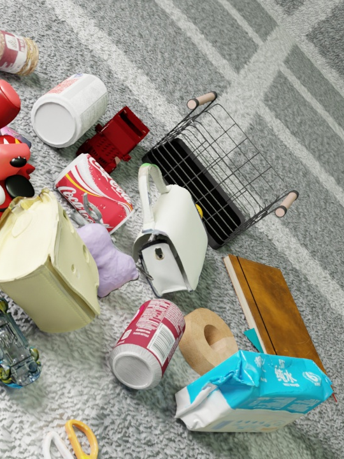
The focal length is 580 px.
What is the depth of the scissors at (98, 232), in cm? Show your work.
Edge pixels: (83, 195), (122, 285)
True span parallel to the image plane: about 12.4 cm
Span in pixels = sqrt((122 - 83)^2 + (285 - 195)^2) = 98 px
Depth = focal length * true span / span in pixels = 580 * 12.4 / 98 = 73.4 cm
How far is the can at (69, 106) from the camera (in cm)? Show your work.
Edge pixels: (38, 137), (100, 79)
True span parallel to the image plane: about 12.5 cm
Span in pixels = sqrt((100 - 38)^2 + (137 - 79)^2) = 85 px
Depth = focal length * true span / span in pixels = 580 * 12.5 / 85 = 85.3 cm
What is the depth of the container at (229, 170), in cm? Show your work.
Edge pixels: (187, 102), (282, 217)
True span parallel to the image plane: about 25.9 cm
Span in pixels = sqrt((282 - 187)^2 + (217 - 102)^2) = 149 px
Depth = focal length * true span / span in pixels = 580 * 25.9 / 149 = 100.8 cm
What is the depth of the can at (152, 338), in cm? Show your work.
Edge pixels: (174, 303), (124, 385)
True span parallel to the image plane: about 11.4 cm
Span in pixels = sqrt((174 - 124)^2 + (385 - 303)^2) = 96 px
Depth = focal length * true span / span in pixels = 580 * 11.4 / 96 = 68.9 cm
